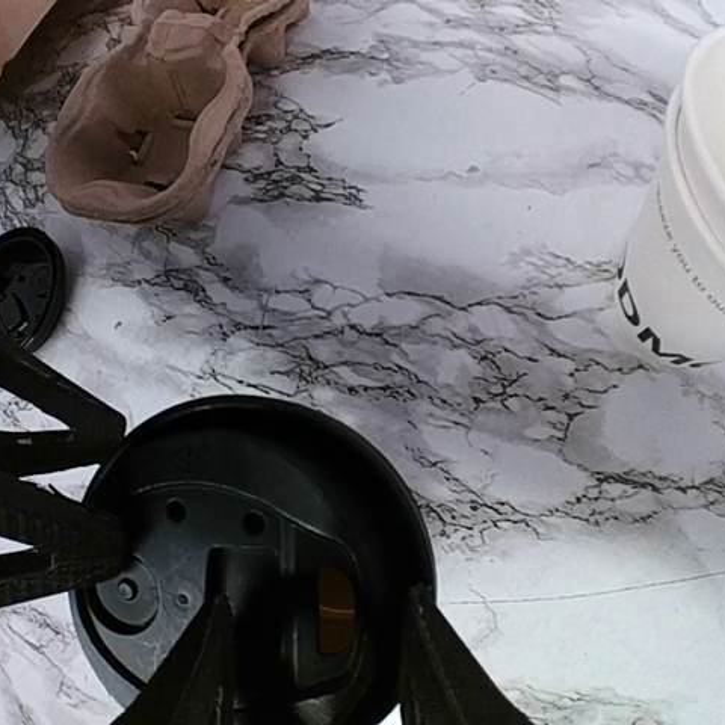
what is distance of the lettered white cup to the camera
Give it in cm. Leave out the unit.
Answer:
11.3
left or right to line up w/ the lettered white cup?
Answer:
right
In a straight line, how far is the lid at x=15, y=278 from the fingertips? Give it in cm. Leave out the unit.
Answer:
29.7
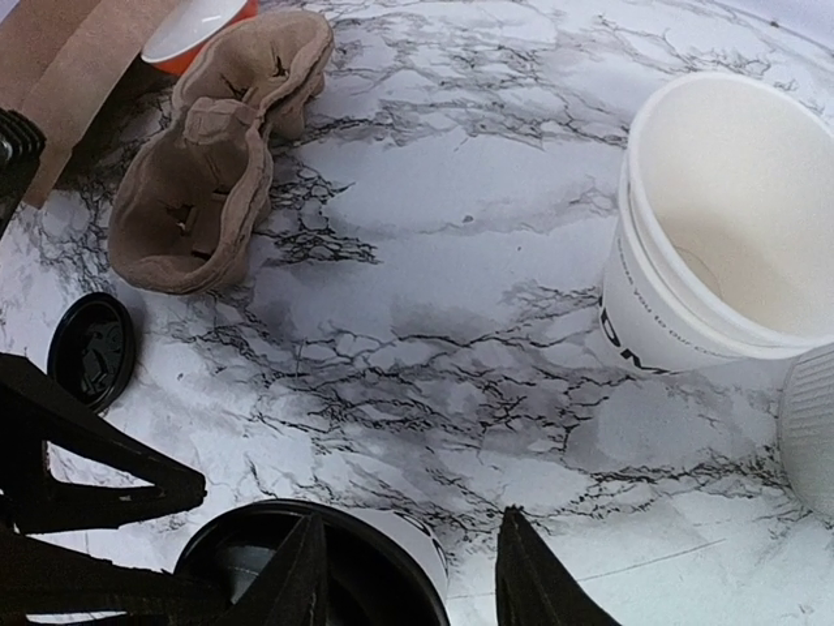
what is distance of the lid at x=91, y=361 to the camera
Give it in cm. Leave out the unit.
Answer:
27.0
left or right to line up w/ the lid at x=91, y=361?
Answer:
left
